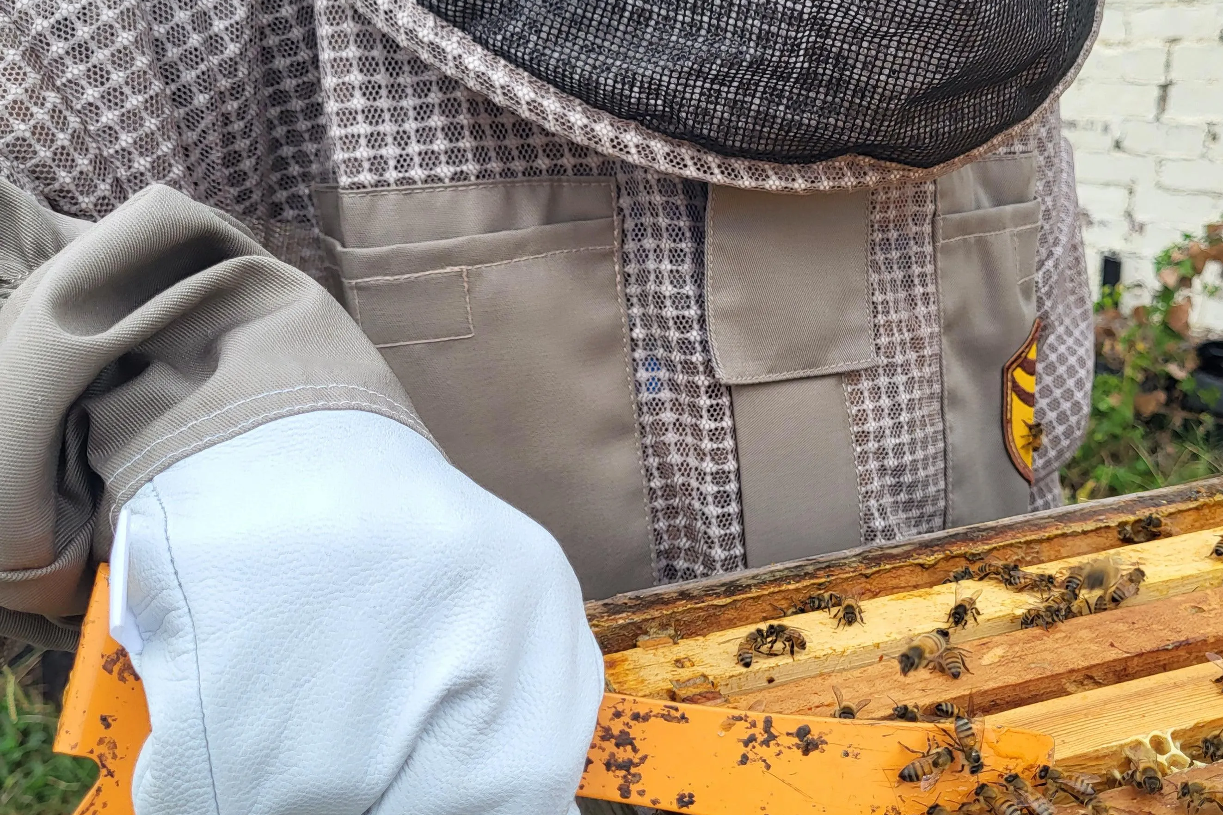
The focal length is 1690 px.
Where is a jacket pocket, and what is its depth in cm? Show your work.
Location: (515, 355)
Opposite edges: (411, 189), (648, 584)
Size in the image = √((648 - 411)² + (584 - 189)²) = 461 px
Actual size ≈ 18.3 cm
Distance from the camera = focal length × actual size / size in the image = 1690 × 18.3 / 461 = 67.1 cm
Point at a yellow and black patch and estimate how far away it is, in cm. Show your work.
Location: (1023, 405)
Opposite edges: (1021, 476), (1034, 322)
Size in the image = √((1034 - 1021)² + (476 - 322)²) = 155 px
Actual size ≈ 7.1 cm
Distance from the camera = focal length × actual size / size in the image = 1690 × 7.1 / 155 = 77.4 cm
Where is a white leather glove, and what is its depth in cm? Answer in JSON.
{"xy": [356, 670], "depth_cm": 48.7}
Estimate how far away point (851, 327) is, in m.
0.699
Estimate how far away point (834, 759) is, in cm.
54.3
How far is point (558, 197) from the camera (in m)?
0.666
